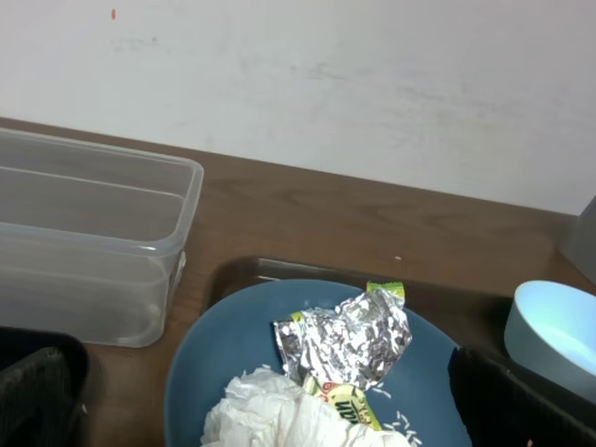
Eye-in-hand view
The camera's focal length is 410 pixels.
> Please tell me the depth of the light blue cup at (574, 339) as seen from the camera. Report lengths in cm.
35.9 centimeters.
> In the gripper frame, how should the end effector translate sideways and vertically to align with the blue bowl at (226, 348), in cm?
2.3 centimeters to the left and 12.2 centimeters down.
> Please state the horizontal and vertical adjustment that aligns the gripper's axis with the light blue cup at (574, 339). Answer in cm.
28.2 centimeters to the right and 17.9 centimeters down.
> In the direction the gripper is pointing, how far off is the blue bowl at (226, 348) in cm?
13.7 centimeters.
